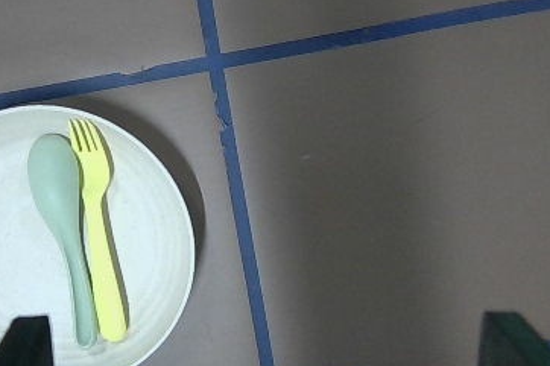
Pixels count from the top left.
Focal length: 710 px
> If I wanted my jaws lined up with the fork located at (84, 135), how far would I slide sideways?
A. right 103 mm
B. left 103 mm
B
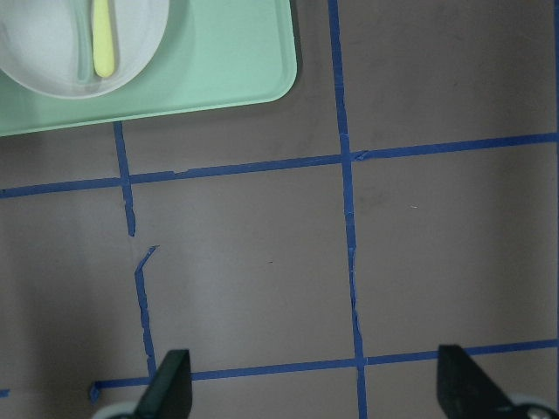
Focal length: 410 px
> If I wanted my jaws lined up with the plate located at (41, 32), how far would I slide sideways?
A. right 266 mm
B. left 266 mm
B
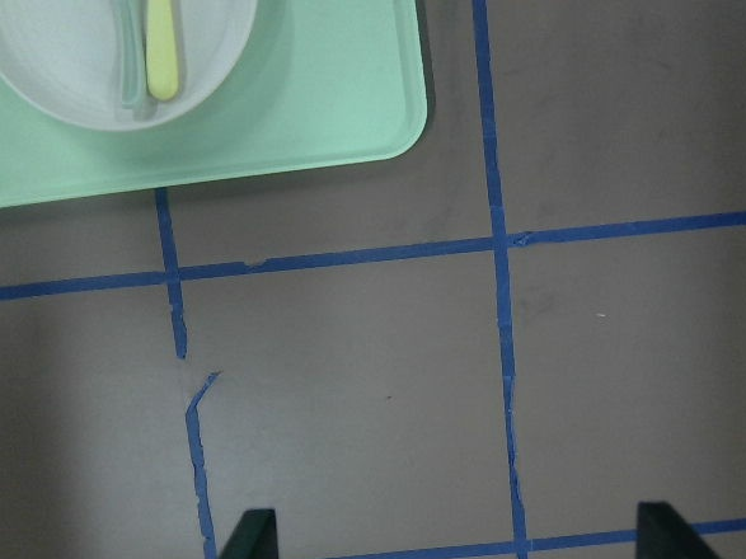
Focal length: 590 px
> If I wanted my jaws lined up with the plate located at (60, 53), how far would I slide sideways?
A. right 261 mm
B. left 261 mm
B
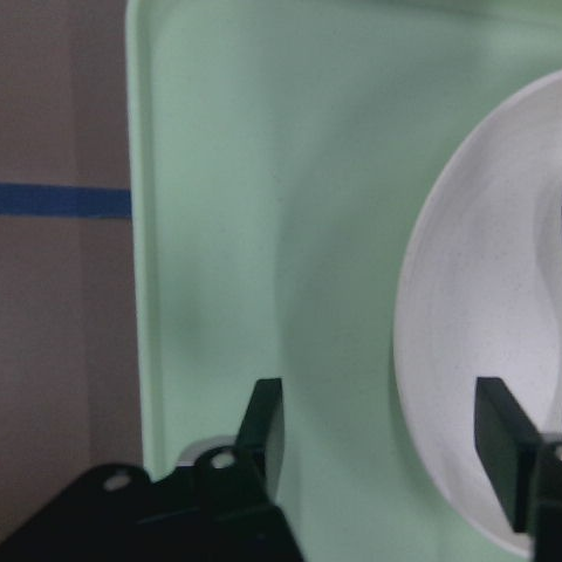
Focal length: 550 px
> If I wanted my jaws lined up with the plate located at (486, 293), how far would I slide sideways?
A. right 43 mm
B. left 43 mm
A
